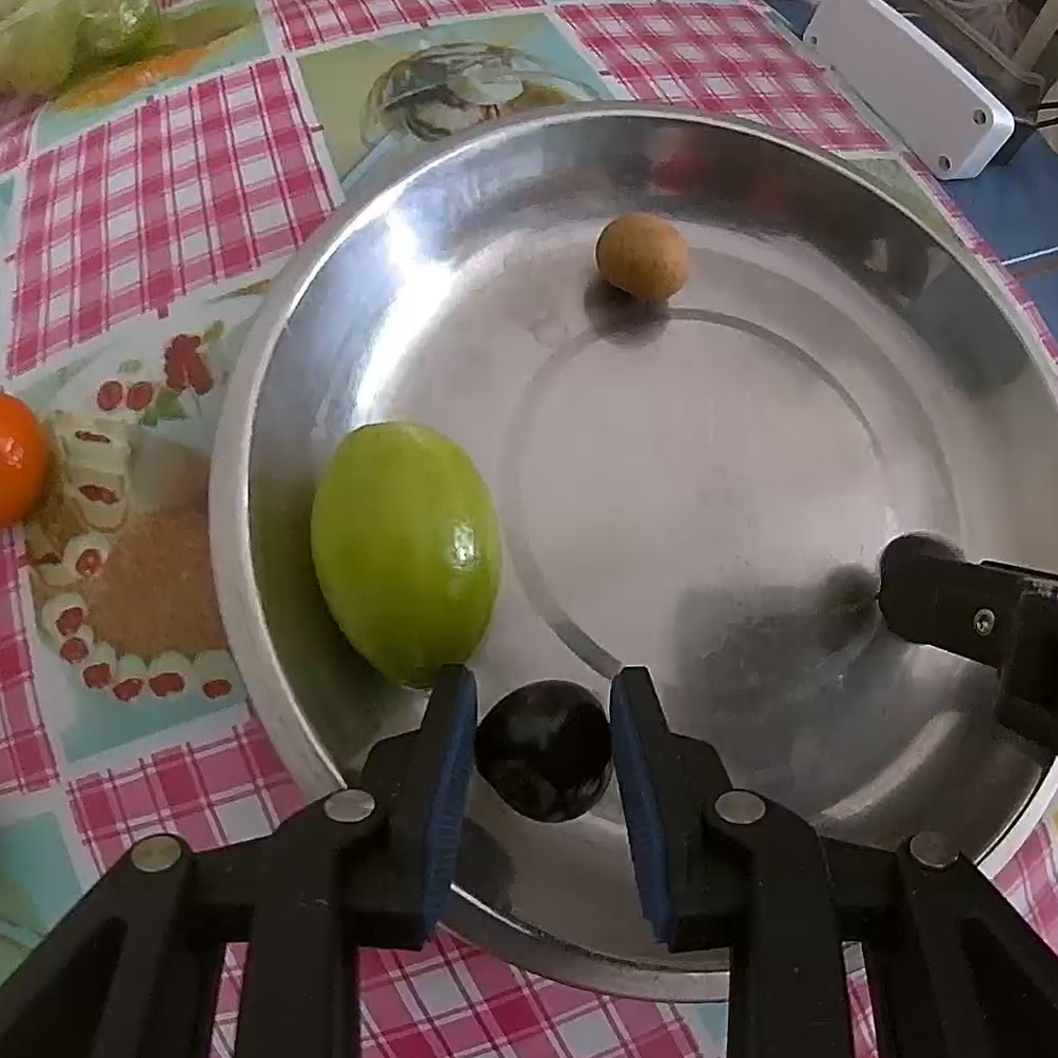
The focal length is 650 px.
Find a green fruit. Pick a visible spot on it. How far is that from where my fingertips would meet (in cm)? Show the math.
Where the fingertips would meet: pixel (534, 680), depth ≈ 13.1 cm
Green fruit: pixel (405, 534), depth ≈ 11.7 cm
Ahead = object depth - fingertip depth = 11.7 - 13.1 = -1.4 cm
Right of the fingertips ≈ -2.4 cm
Down from the fingertips ≈ -3.1 cm
Distance = √(ahead² + right² + down²) = √((-1.4)² + (-2.4)² + (-3.1)²) = 4.2 cm
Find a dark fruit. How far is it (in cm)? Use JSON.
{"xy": [545, 739], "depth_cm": 11.0}
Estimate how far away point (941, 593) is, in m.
0.115
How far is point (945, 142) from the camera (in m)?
0.215
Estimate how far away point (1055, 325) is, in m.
0.206
